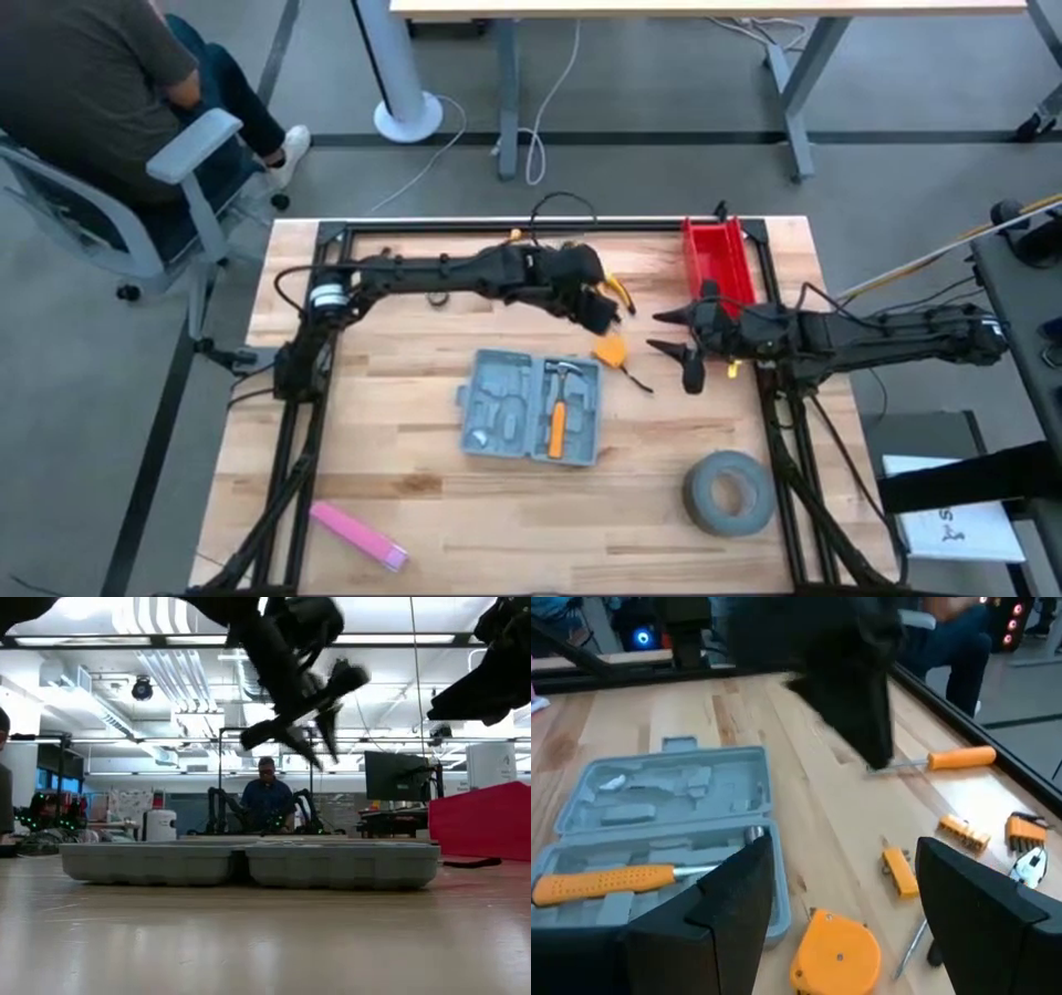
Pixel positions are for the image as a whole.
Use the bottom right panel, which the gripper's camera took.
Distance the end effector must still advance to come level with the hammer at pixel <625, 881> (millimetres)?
148 millimetres.

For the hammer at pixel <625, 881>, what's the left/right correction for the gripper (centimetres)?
Left 16.9 centimetres.

